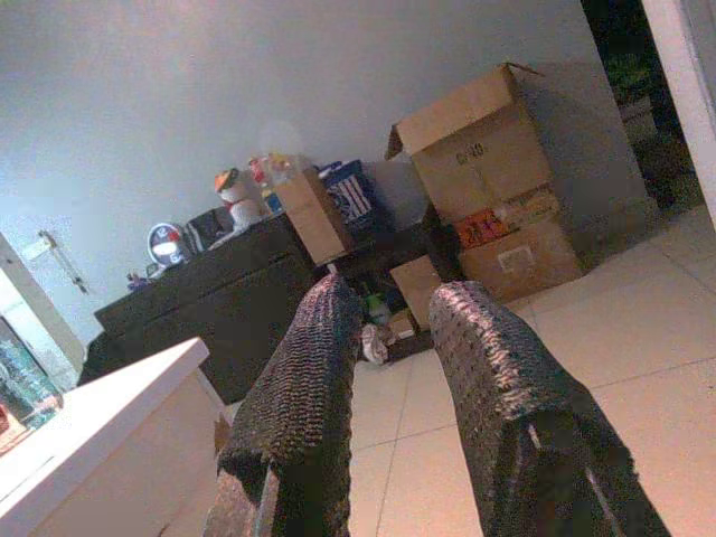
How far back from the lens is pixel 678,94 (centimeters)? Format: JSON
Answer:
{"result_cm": 99.1}
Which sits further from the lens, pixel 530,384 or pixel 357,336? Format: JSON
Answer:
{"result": "pixel 357,336"}
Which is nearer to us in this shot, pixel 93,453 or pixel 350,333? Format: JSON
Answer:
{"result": "pixel 350,333"}
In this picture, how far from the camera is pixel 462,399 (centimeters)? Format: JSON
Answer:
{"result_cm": 7.8}
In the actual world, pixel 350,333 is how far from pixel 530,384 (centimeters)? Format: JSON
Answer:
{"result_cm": 3.1}
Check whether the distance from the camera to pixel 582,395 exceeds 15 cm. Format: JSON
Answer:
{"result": false}
